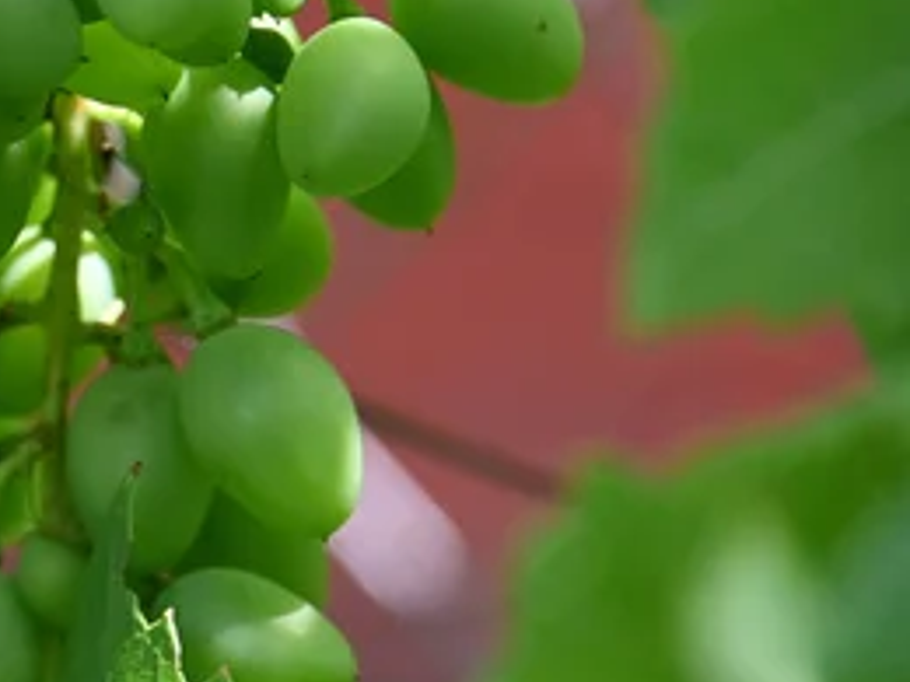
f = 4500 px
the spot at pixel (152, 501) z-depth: 36.3 cm
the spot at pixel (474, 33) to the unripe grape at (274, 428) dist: 3.6 cm
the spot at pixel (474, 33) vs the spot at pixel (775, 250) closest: The spot at pixel (775, 250)
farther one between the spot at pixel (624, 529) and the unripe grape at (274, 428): The unripe grape at (274, 428)
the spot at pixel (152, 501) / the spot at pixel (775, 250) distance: 11.4 cm
